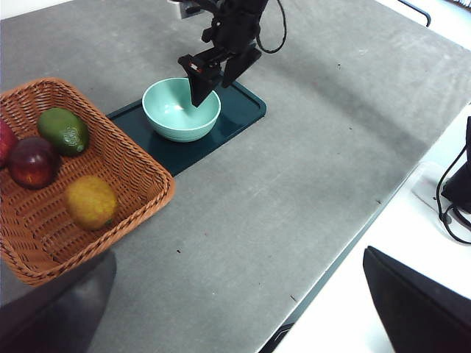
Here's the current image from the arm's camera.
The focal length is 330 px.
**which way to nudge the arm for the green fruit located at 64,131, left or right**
left

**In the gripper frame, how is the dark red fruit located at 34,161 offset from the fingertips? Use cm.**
left by 25.7; down by 5.7; forward by 29.1

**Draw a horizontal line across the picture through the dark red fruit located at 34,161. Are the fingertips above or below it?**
Below

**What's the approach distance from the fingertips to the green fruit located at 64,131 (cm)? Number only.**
34.0

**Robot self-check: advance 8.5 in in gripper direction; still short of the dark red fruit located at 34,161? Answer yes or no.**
Yes

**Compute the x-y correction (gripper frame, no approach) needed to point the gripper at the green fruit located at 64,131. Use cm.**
left by 23.9; down by 3.0

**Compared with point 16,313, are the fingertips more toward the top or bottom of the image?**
Top

